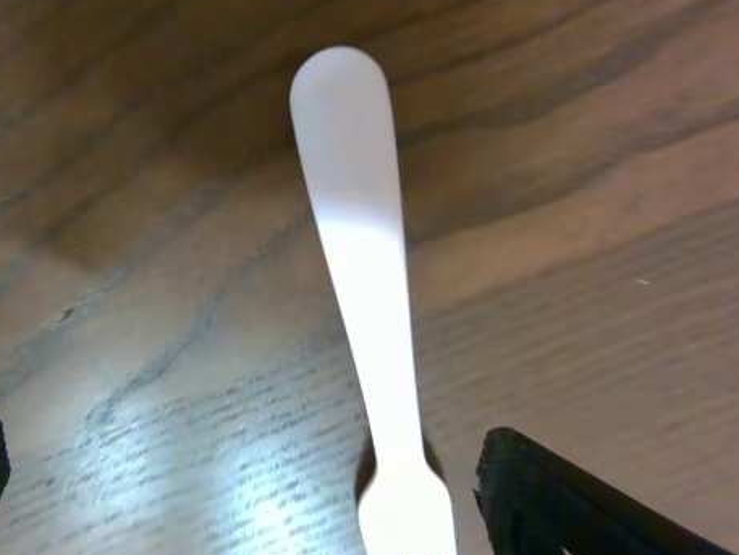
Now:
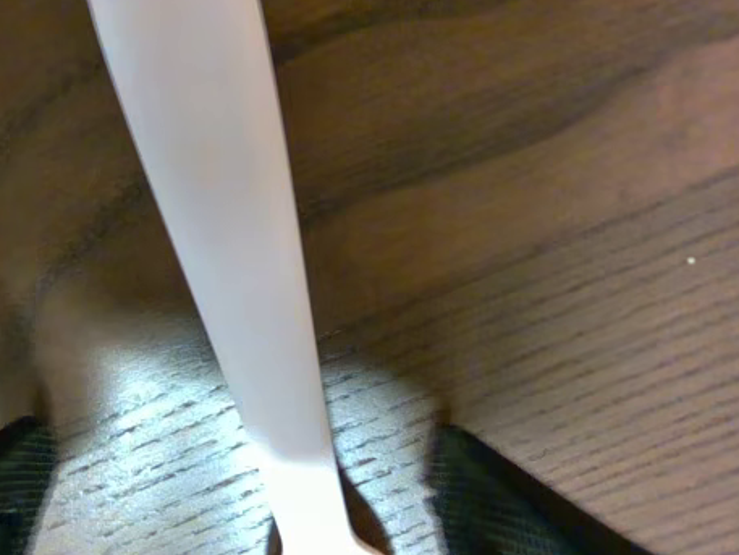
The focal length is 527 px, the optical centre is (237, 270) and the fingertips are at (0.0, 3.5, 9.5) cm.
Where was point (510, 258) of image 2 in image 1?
[528, 277]
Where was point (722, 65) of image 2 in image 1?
[656, 164]
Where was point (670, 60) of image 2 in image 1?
[627, 159]
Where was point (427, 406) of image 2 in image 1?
[472, 377]
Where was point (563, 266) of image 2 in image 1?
[563, 283]
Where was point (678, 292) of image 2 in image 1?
[635, 302]
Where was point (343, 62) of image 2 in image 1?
[433, 152]
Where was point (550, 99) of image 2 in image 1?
[556, 179]
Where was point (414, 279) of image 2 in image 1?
[466, 289]
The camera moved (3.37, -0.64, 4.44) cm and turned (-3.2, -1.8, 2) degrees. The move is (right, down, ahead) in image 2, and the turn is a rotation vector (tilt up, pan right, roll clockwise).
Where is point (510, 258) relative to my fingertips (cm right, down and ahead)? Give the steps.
Same point in image 1: (528, 277)
Lens distortion: small, but the point shifts too little to triangulate reliably
Depth ≈ 8.5 cm
Right of the camera = (x − centre x) × depth ÷ focal length = (510 − 237) × 8.5 ÷ 527 = 4.4 cm
Down from the camera = (y − centre y) × depth ÷ focal length = (258 − 270) × 8.5 ÷ 527 = -0.2 cm
From the fingertips = (right, down, depth) − fingertips = (4.4, -0.2, 8.5) − (0.0, 3.5, 9.5) = (4.4, -3.7, -1.0) cm
Between the fingers? no
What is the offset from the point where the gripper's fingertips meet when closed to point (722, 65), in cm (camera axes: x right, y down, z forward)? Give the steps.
Same point in image 1: (656, 164)
Lens distortion: small
With the camera's turn undone = (656, 164) rotated by (3.2, 1.8, -2) degrees = (685, 114)
Parallax in y = 114 − 65 = 49 px
Pixels from centre = 114 − 270 = -156 px
Depth = (focal length × move down − pixels from centre × move ahead) ÷ parallax = (527 × (-0.64) − (-156) × 4.44) ÷ 49 = (-337.28 − (-692.64)) ÷ 49 = 355.36 ÷ 49 = 7.3 cm
Right of the camera = (x − centre x) × depth ÷ focal length = (722 − 237) × 7.3 ÷ 527 = 6.7 cm
Down from the camera = (y − centre y) × depth ÷ focal length = (65 − 270) × 7.3 ÷ 527 = -2.8 cm
From the fingertips = (right, down, depth) − fingertips = (6.7, -2.8, 7.3) − (0.0, 3.5, 9.5) = (6.7, -6.3, -2.2) cm
Between the fingers? no
